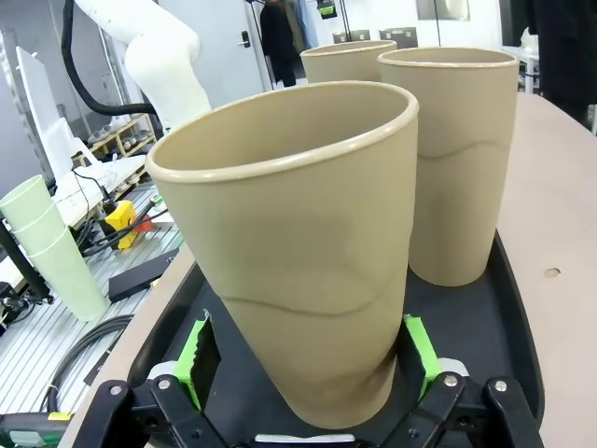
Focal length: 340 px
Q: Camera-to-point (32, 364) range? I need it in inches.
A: It's roughly 16.3 inches from the lens.
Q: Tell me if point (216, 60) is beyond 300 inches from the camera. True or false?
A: false
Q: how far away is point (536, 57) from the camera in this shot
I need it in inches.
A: I'd say 75.5 inches.
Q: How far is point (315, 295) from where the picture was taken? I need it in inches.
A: About 3.7 inches from the camera.
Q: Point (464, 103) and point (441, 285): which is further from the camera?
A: Looks like point (441, 285).
